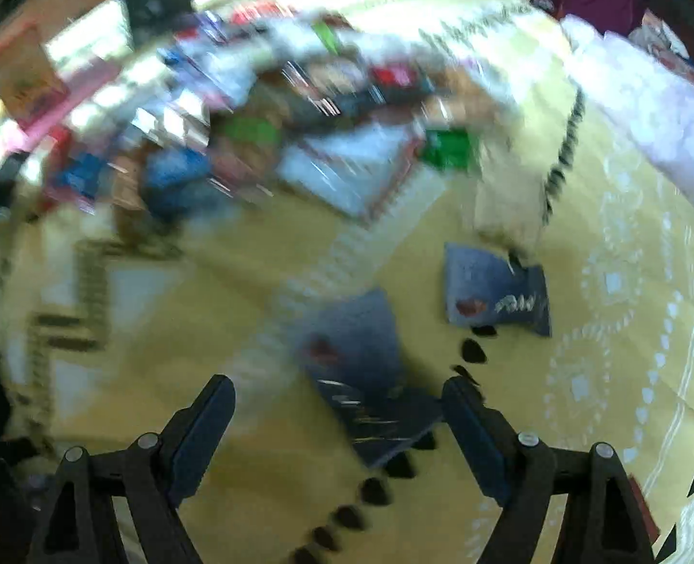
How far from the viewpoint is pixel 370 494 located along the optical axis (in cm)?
11.3

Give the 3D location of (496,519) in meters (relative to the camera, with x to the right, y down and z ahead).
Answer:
(0.085, 0.130, 0.108)

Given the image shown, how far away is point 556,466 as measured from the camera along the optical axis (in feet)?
0.174

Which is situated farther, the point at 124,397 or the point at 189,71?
the point at 189,71

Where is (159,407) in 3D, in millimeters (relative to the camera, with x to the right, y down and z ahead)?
(-94, 62, 117)

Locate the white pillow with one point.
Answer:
[655,138]

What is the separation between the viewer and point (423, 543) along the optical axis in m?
0.102

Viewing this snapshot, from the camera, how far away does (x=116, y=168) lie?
0.465 ft

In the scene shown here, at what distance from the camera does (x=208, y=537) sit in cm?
9.1

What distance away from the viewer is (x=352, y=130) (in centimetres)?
16.7

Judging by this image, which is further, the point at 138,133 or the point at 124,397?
the point at 138,133

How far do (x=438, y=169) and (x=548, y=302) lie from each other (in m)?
0.114

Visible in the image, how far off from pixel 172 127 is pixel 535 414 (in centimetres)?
28.0

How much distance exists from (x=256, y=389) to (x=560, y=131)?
1.205 ft

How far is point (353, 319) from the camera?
0.124m

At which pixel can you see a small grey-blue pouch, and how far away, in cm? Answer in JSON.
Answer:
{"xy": [361, 365], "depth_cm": 12.0}

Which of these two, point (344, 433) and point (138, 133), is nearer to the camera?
point (344, 433)

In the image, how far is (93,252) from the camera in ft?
0.462

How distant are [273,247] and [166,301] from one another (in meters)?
0.066
